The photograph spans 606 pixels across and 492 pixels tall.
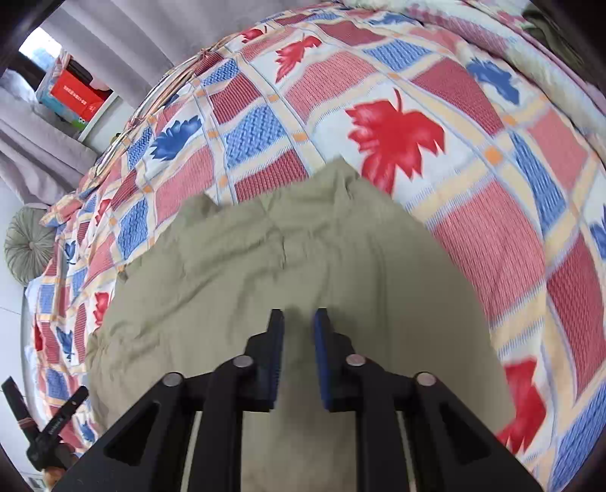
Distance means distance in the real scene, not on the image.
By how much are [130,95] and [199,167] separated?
0.660 m

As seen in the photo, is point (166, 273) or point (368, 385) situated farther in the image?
point (166, 273)

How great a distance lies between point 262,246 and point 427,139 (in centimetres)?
19.1

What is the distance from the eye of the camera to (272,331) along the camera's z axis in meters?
0.103

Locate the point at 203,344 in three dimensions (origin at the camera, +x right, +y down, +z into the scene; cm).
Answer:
(-6.8, 6.3, 15.3)

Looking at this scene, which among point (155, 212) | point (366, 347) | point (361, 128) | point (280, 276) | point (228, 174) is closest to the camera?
point (366, 347)

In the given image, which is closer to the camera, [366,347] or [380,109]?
[366,347]

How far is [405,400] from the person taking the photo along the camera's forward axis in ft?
0.205

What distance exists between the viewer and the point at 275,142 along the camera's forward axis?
0.287 meters

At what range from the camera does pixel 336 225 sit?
0.172 metres

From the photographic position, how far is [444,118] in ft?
0.585

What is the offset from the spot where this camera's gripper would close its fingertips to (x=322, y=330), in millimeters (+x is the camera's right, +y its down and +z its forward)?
(10, -4, -28)

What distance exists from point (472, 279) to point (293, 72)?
0.397m

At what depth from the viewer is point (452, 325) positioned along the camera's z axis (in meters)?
0.113

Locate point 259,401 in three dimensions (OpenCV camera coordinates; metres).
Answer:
(-0.012, 0.046, 0.064)

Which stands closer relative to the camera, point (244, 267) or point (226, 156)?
point (244, 267)

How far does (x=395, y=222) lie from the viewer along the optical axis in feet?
0.506

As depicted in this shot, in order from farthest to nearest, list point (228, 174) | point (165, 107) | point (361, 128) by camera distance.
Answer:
point (165, 107) → point (228, 174) → point (361, 128)

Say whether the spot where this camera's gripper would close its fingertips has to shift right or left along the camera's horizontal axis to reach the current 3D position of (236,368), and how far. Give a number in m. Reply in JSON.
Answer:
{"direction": "left", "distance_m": 0.022}

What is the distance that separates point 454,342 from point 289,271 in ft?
0.386

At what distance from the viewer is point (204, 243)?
0.639 feet

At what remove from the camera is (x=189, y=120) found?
38.6cm

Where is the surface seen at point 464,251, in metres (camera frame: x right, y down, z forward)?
(0.132, -0.006, 0.149)

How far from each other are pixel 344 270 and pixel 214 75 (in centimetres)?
56.7

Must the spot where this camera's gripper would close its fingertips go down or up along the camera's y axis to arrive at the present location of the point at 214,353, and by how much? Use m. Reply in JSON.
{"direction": "down", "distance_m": 0.029}

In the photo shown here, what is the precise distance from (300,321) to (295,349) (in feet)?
0.058

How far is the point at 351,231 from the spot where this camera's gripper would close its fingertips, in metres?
0.076
